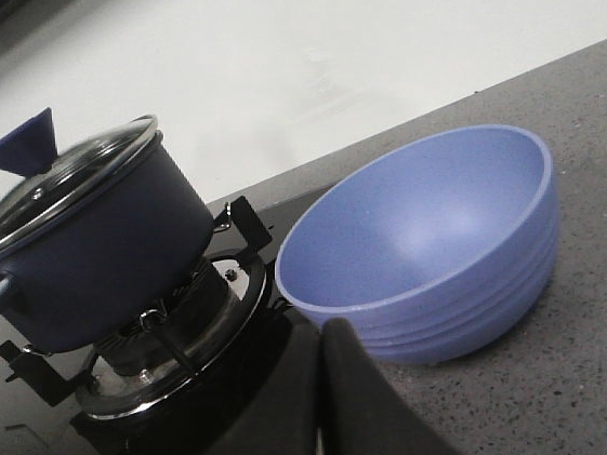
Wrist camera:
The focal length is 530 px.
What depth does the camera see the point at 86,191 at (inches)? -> 12.5
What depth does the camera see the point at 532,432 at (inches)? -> 8.4
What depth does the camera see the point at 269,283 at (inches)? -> 16.7
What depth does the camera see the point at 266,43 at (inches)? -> 22.3
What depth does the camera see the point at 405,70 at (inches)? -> 21.7
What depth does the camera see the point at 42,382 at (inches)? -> 16.7
